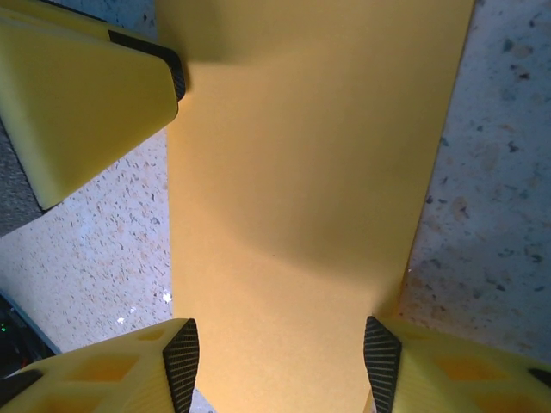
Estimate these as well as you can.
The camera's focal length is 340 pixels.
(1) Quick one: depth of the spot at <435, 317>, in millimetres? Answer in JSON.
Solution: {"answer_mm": 89}
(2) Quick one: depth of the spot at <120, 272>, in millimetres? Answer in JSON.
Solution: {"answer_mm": 196}
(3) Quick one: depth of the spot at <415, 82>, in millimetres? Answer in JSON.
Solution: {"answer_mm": 73}
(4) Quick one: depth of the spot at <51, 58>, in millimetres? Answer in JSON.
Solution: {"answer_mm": 61}
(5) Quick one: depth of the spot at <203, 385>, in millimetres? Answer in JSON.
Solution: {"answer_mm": 180}
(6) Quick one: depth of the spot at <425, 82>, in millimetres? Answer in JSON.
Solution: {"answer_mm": 72}
